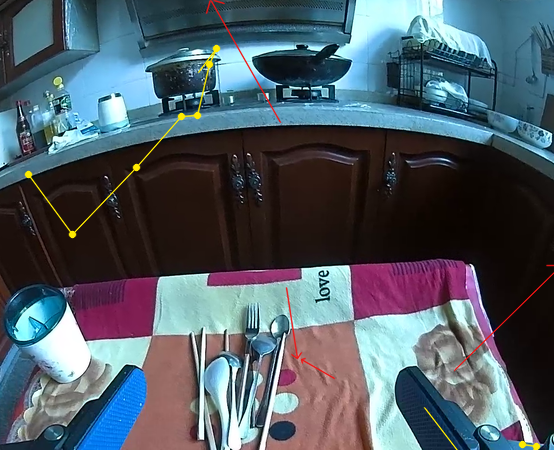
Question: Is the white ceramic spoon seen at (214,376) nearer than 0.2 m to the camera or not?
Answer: Nope.

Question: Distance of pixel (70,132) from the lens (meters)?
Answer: Roughly 0.874 m.

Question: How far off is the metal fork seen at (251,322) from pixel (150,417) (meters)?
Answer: Roughly 0.219 m.

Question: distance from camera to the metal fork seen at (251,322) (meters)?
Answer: Roughly 0.456 m.

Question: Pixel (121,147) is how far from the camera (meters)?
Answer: Roughly 0.740 m.

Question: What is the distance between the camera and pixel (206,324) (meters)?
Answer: Roughly 0.459 m.

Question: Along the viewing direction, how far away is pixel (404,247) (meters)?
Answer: Roughly 0.959 m.

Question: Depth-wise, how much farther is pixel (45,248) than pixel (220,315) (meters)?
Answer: Roughly 0.409 m.

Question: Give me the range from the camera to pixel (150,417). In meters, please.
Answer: Roughly 0.312 m.

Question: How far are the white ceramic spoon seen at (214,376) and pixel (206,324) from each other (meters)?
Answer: Roughly 0.119 m.

